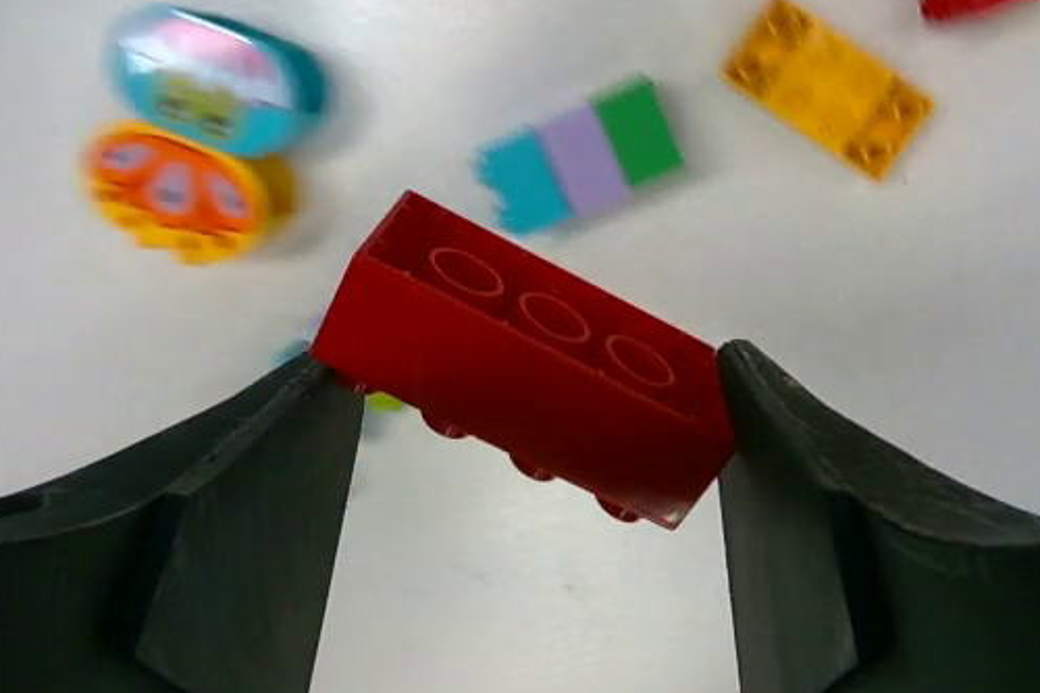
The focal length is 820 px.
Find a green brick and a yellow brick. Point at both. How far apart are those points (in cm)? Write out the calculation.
Green brick: pixel (631, 111), depth: about 25.4 cm
Yellow brick: pixel (797, 65), depth: about 25.9 cm
Gap in the image plane: about 5.6 cm
Depth gap = 25.9 - 25.4 = 0.5 cm
Total distance = sqrt(gap in the image plane^2 + depth gap^2) = sqrt(5.6^2 + 0.5^2) = 5.6 cm
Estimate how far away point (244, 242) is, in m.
0.269
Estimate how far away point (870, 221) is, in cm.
28.5
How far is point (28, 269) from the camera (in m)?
0.309
